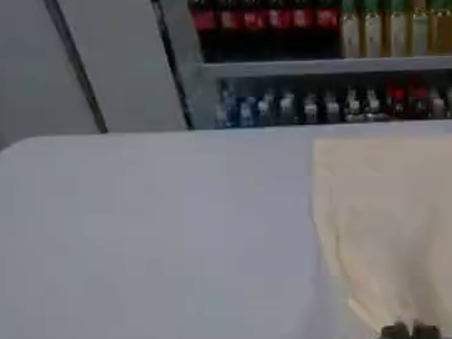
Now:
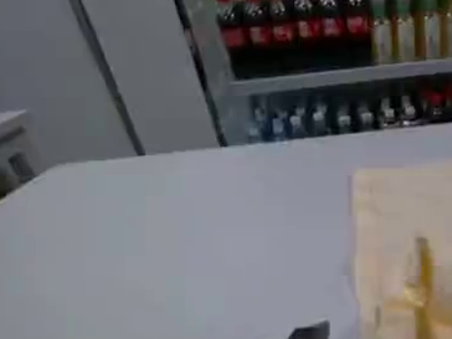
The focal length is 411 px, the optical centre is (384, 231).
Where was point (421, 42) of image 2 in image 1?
[387, 40]
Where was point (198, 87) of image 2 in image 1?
[166, 66]
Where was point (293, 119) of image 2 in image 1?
[261, 105]
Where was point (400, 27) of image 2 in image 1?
[368, 24]
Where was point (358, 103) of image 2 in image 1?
[325, 93]
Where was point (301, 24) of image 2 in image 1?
[271, 13]
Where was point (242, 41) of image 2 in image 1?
[213, 25]
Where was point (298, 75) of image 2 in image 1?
[267, 62]
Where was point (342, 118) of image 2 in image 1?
[309, 107]
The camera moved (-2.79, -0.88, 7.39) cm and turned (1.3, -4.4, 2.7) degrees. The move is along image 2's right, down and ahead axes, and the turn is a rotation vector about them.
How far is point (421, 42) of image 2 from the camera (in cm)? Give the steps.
In image 1: (387, 40)
Lens distortion: small
Without the rotation = (387, 40) rotated by (-1.3, 4.4, -2.7) degrees = (410, 50)
Parallax in x = 410 - 421 = -11 px
Pixels from centre = 410 - 384 = 26 px
Depth = (focal length * move right - pixels from centre * move ahead) / parallax = (411 * (-2.79) - 26 * 7.39) / (-11) = (-1146.69 - 192.14) / (-11) = -1338.83 / (-11) = 121.7 cm
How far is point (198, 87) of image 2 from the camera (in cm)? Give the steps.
In image 1: (166, 66)
Lens distortion: small
Without the rotation = (166, 66) rotated by (-1.3, 4.4, -2.7) degrees = (200, 92)
Parallax in y = 92 - 87 = 5 px, too small to triangulate
Estimated depth: about 176.9 cm
